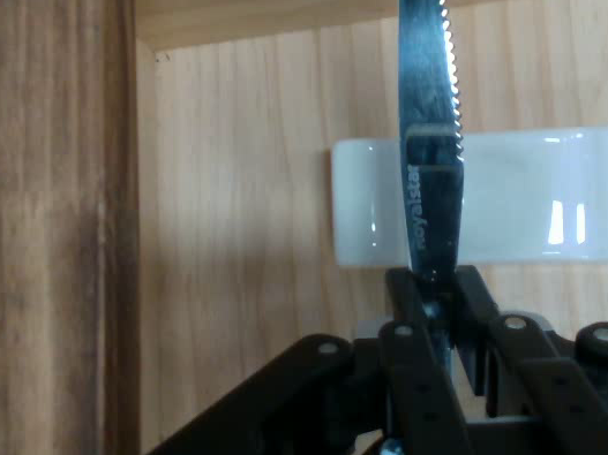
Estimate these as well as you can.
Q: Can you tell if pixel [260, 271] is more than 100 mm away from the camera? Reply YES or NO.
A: YES
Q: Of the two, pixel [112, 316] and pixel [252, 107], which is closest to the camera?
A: pixel [112, 316]
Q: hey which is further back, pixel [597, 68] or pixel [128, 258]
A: pixel [597, 68]
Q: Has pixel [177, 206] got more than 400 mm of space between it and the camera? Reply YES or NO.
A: NO
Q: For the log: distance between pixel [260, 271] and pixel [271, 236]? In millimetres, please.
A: 13 mm
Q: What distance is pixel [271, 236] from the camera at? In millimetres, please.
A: 256 mm
